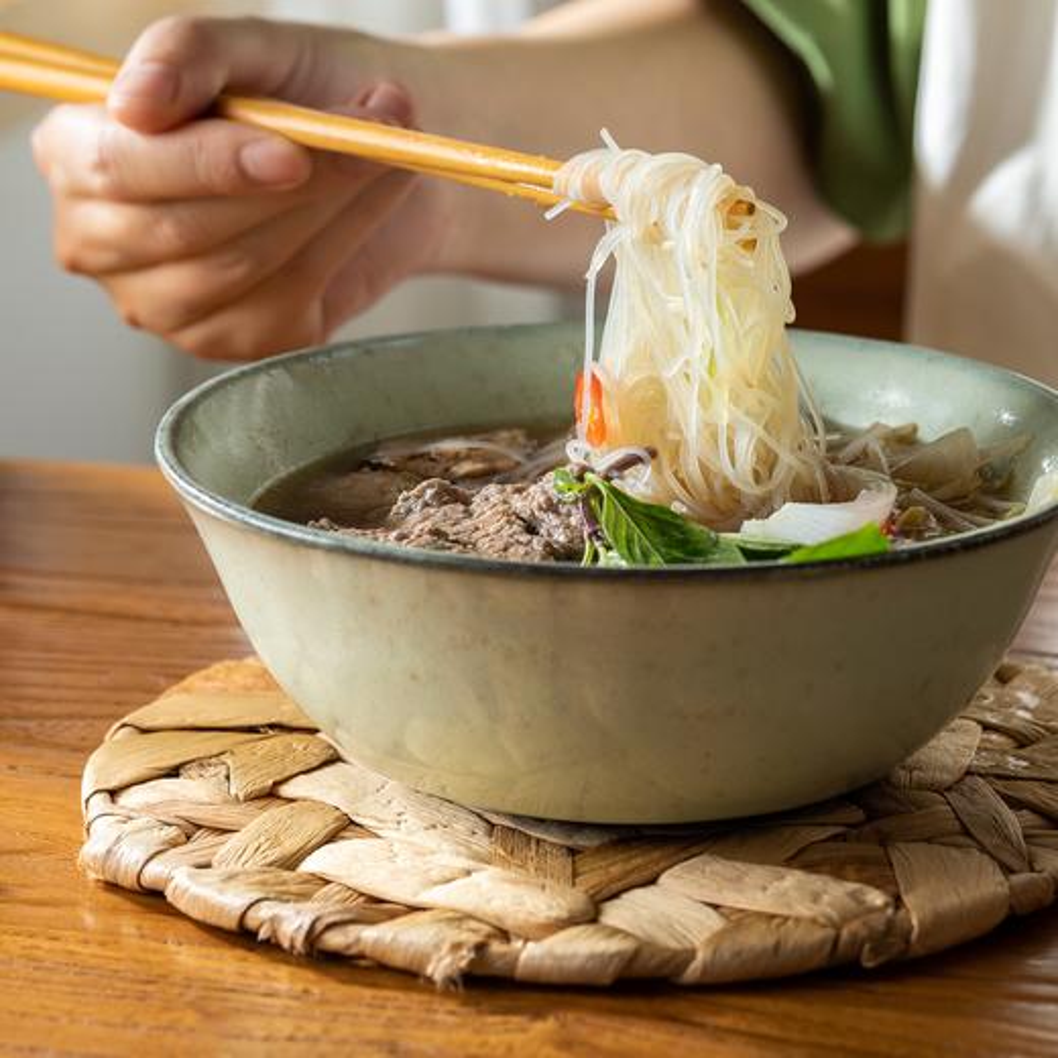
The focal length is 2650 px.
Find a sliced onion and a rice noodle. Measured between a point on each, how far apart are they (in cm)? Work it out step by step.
Sliced onion: at (823, 517), depth ≈ 54.0 cm
Rice noodle: at (694, 340), depth ≈ 61.5 cm
Offset across the image ≈ 4.7 cm
Depth offset = 61.5 − 54.0 = 7.5 cm
Straight-line distance = √(offset across the image² + depth offset²) = √(4.7² + 7.5²) = 8.9 cm
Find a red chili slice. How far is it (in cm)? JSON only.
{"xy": [593, 409], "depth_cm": 60.7}
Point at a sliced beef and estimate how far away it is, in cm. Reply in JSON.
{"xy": [485, 521], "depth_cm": 56.8}
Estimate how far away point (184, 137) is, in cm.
75.9
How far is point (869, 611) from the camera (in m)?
0.494
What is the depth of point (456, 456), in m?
0.638
